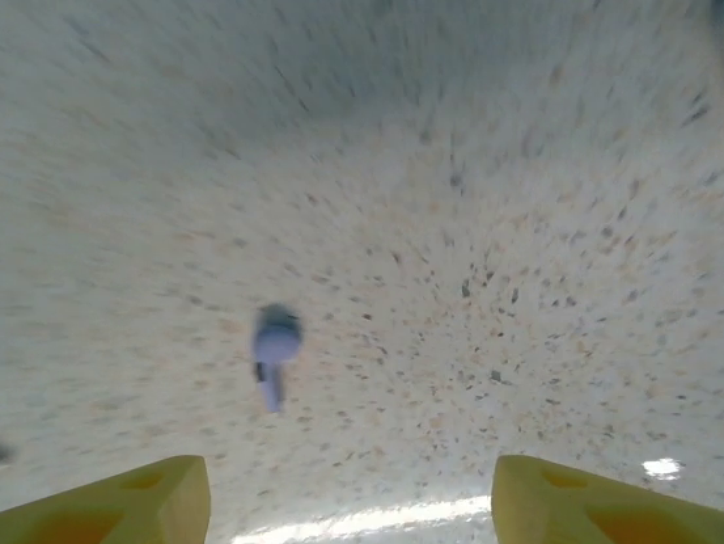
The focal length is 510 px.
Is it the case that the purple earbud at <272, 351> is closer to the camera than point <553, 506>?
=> no
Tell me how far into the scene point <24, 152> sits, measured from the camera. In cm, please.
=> I'd estimate 19.0 centimeters.
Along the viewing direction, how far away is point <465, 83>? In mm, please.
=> 167 millimeters from the camera.
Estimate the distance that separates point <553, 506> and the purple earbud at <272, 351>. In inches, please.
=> That's roughly 4.7 inches.
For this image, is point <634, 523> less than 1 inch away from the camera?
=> no
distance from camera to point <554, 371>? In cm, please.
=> About 17.5 centimeters from the camera.
